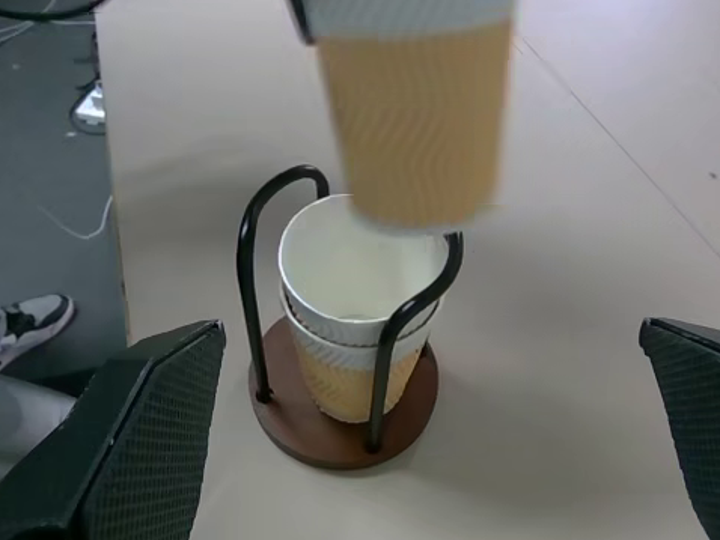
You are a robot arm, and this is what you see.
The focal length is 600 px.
nearest pick (the surface at (x=622, y=62), the surface at (x=678, y=447)): The surface at (x=678, y=447).
nearest pick (the surface at (x=119, y=491), the surface at (x=274, y=390)): The surface at (x=119, y=491).
nearest pick (the surface at (x=439, y=415), the surface at (x=414, y=342)): The surface at (x=414, y=342).
the surface at (x=315, y=331) z-depth: 24.1cm.
